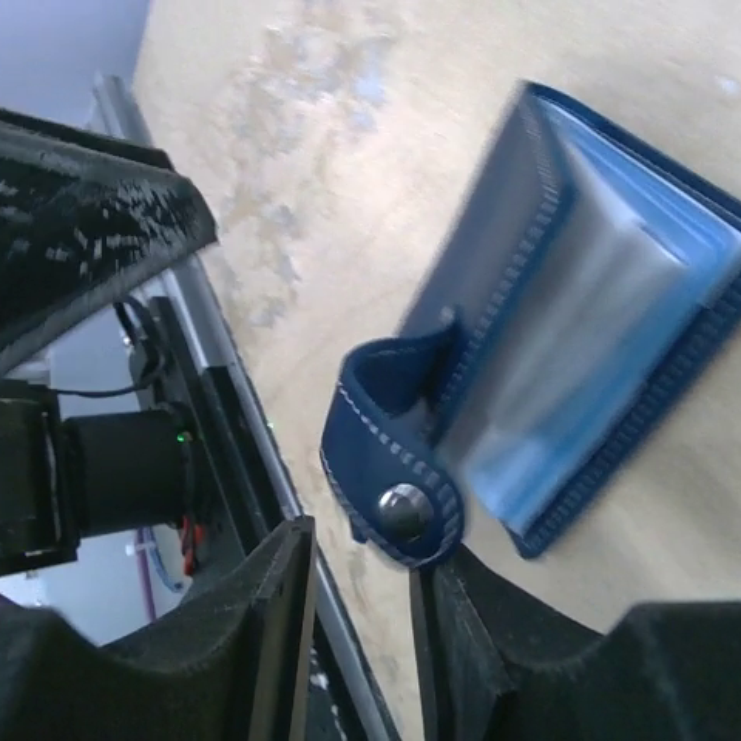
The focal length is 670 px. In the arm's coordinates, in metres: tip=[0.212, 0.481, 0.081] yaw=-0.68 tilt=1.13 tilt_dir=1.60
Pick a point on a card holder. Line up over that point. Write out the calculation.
Card holder: pixel (607, 266)
Where the gripper would land: (532, 513)
Offset right in the picture ≈ 0.028 m
Offset up in the picture ≈ 0.061 m
Picture right, in the arm's axes = (cos(yaw), sin(yaw)) = (cos(-0.68), sin(-0.68)) = (0.778, -0.629)
Picture up, in the arm's axes = (-sin(yaw), cos(yaw)) = (0.629, 0.778)
Move = offset right * picture right + offset up * picture up = 0.028 * (0.778, -0.629) + 0.061 * (0.629, 0.778) = (0.060, 0.030) m
Target = tip + move = (0.212, 0.481) + (0.060, 0.030) = (0.272, 0.511) m
Distance to move = sqrt(0.060^2 + 0.030^2) = 0.067 m
Already lined up (within 0.02 m)? 0.067 >= 0.02, so no
